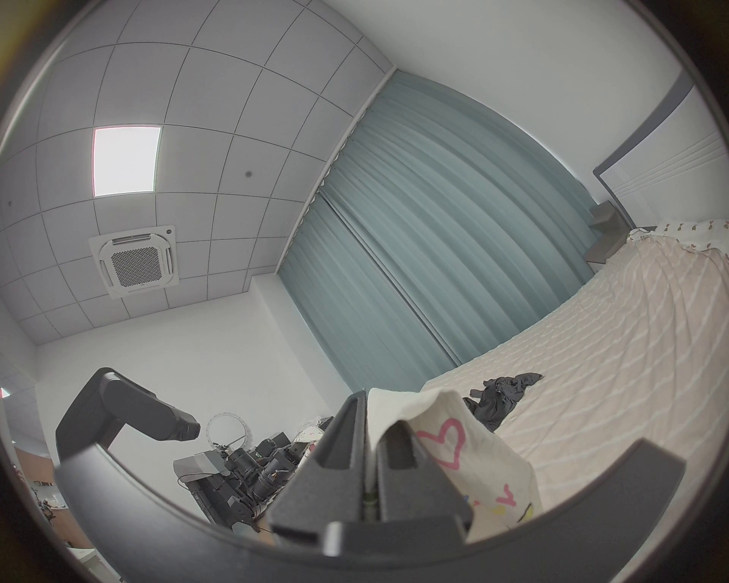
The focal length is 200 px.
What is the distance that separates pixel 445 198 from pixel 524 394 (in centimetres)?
148.2

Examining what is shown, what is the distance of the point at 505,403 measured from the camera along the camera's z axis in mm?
618

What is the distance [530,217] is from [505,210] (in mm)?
200

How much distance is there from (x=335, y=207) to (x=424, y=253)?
1.210 metres

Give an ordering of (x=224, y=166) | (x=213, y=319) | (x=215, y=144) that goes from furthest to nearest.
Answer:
(x=213, y=319) > (x=224, y=166) > (x=215, y=144)

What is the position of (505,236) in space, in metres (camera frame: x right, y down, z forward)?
(1.069, -0.419, 1.260)

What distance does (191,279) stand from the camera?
2097 mm

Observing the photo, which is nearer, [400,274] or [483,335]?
[483,335]

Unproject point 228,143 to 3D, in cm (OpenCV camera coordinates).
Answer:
(-118.0, -129.1, 123.5)

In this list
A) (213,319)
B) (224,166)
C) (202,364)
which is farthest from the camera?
(213,319)

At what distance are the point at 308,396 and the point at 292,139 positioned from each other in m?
3.140

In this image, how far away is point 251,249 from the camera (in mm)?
2480

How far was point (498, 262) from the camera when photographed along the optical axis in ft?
4.350

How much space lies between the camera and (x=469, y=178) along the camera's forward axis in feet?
4.333

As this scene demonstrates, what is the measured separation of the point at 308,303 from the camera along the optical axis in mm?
2864

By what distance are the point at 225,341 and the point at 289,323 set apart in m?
0.993

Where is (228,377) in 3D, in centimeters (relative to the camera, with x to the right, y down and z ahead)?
(-178.6, 113.3, 215.3)

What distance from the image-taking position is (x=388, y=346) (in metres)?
2.106

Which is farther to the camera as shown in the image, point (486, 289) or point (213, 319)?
point (213, 319)

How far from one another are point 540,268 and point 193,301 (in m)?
4.109

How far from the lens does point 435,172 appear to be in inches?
57.94

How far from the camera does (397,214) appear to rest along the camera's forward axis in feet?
5.777

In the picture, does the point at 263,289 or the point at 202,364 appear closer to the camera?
the point at 202,364
